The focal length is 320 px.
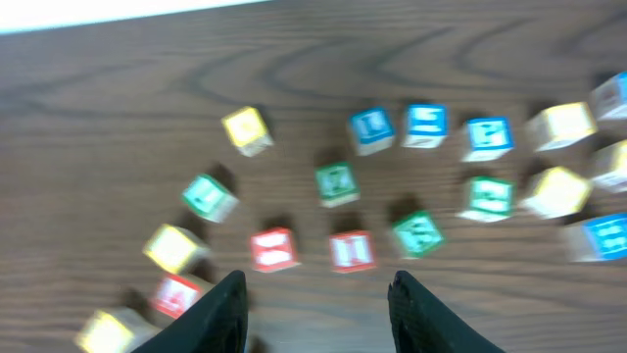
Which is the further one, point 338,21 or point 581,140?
point 338,21

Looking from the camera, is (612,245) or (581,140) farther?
(581,140)

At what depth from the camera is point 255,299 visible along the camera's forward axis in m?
0.28

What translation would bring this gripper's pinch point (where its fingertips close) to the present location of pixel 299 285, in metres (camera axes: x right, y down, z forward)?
(-0.013, 0.063, 0.186)

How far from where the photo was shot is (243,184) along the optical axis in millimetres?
310

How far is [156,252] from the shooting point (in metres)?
0.27

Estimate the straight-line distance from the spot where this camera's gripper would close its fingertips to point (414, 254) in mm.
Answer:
180

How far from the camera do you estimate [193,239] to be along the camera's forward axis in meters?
0.28

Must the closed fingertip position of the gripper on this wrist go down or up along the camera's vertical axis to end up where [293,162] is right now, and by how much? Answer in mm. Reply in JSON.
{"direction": "up", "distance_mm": 48}

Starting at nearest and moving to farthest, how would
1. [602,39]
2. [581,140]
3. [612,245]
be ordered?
[612,245], [581,140], [602,39]

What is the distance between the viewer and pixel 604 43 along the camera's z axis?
32.1 cm

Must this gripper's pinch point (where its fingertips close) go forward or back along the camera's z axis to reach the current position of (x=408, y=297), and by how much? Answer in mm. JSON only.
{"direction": "back", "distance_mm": 18}

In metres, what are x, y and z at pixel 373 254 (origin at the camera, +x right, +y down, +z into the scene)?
(0.052, 0.069, 0.284)

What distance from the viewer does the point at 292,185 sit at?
1.005ft

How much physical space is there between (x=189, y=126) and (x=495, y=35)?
33.6 centimetres

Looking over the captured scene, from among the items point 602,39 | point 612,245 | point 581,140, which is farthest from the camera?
point 602,39

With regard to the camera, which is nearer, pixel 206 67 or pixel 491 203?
pixel 491 203

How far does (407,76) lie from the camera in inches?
12.92

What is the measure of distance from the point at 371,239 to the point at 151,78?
0.29m

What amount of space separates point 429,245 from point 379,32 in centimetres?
23.1

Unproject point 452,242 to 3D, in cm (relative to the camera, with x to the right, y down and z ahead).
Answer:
(12.1, 5.8, 28.1)

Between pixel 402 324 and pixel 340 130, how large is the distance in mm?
259

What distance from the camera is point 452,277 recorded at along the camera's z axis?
0.899 feet

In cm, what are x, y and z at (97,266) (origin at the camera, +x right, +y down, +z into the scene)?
(-20.7, 8.5, 29.9)

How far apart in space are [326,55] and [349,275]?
0.742 feet

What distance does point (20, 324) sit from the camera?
0.29m

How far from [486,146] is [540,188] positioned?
0.05m
